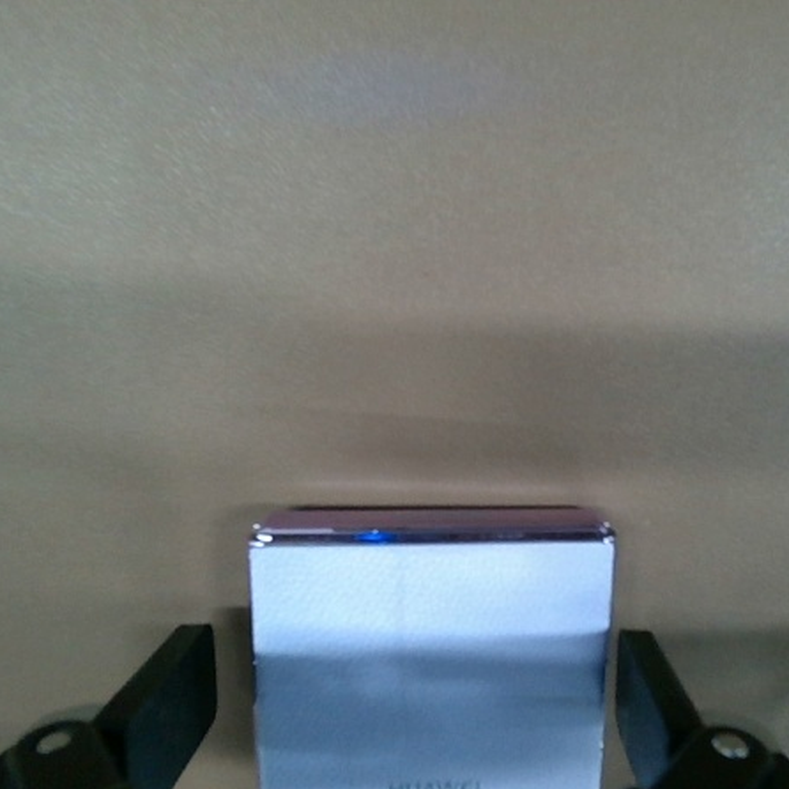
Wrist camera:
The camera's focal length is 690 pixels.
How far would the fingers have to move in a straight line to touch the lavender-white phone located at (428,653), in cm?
2.0 cm
